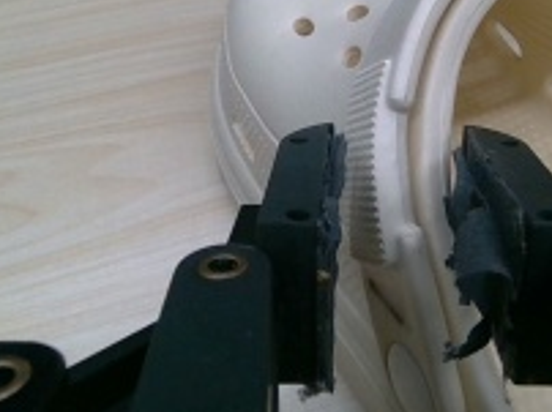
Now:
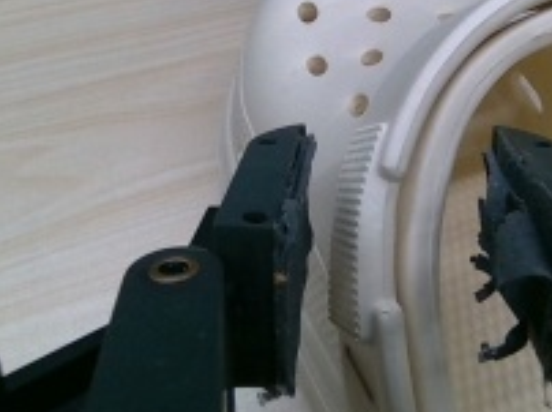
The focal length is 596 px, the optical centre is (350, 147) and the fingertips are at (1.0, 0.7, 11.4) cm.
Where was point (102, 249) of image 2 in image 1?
[174, 255]
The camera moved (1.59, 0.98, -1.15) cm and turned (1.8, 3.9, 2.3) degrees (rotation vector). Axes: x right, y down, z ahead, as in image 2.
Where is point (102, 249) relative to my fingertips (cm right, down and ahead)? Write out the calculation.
Match in image 1: (174, 255)
Lens distortion: small
Without the rotation = (174, 255) rotated by (-1.8, -3.9, -2.3) degrees = (133, 285)
Disparity in y = 285 - 249 = 36 px
Pixels from centre = 285 - 147 = 138 px
Depth = (focal length * move down - pixels from centre * move ahead) / disparity = (596 * 0.98 - 138 * (-1.15)) / 36 = (584.08 - (-158.7)) / 36 = 742.78 / 36 = 20.6 cm
Right of the camera = (x - centre x) * depth / focal length = (102 - 350) * 20.6 / 596 = -8.6 cm
Down from the camera = (y - centre y) * depth / focal length = (249 - 147) * 20.6 / 596 = 3.5 cm
From the fingertips = (right, down, depth) - fingertips = (-8.6, 3.5, 20.6) - (1.0, 0.7, 11.4) = (-9.6, 2.8, 9.2) cm
Would the fingertips close on that exact spot? no
